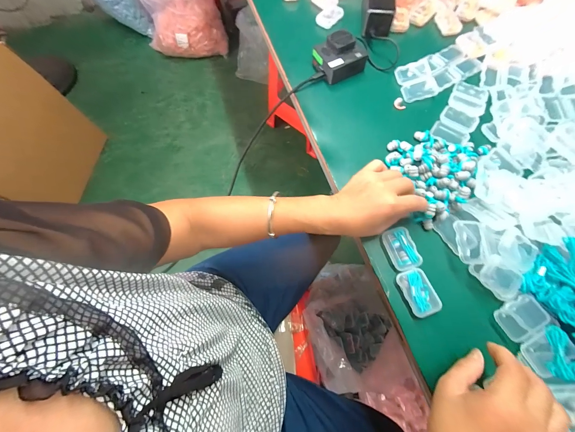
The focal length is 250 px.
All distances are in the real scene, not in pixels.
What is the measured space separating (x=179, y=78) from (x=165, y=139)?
48.6 centimetres

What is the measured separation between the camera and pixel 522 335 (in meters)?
0.290

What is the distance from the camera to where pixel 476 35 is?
47.4cm

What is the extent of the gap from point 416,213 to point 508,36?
40.8 centimetres

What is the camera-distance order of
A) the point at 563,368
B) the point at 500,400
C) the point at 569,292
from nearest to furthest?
1. the point at 500,400
2. the point at 563,368
3. the point at 569,292

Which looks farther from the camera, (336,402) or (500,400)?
(336,402)

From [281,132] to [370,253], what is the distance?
106.8 centimetres

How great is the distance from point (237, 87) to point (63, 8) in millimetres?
1661

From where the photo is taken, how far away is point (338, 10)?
51.1cm

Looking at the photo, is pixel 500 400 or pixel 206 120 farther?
pixel 206 120

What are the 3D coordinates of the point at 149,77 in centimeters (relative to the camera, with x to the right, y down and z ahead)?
(-88.1, -88.3, 159.2)

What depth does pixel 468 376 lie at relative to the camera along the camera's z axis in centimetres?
24.5

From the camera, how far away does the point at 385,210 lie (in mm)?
294

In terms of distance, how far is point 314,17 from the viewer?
0.513 metres

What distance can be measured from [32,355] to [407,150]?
1.497 ft

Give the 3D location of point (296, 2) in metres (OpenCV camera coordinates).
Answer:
(0.019, -0.472, 0.552)

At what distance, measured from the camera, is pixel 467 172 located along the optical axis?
1.130 ft

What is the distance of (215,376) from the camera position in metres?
0.254

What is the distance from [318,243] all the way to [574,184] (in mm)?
411

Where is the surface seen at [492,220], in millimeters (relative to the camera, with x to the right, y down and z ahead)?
(269, 6, 326)

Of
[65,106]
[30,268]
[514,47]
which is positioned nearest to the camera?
[30,268]

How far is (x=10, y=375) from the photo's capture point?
139 mm

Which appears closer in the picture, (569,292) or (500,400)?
(500,400)
